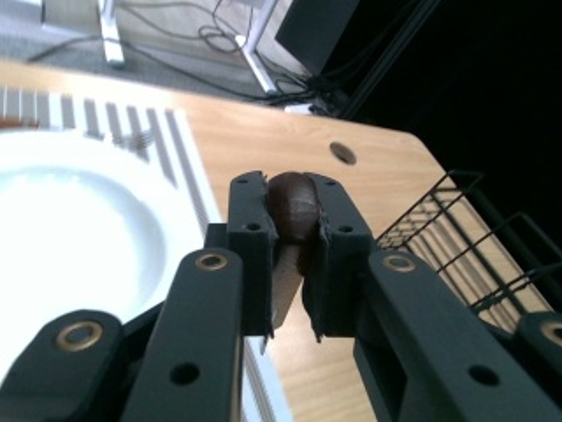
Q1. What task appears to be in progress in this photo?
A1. The gripper appears to be handling a knife to set or clear a place at the table.

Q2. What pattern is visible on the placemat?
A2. Grey and white stripes

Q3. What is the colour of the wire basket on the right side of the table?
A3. Black

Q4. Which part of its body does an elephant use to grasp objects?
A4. An elephant uses its trunk to grasp objects.

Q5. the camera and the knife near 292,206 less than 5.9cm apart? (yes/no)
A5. No

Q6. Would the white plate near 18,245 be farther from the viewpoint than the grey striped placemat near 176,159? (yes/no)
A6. No

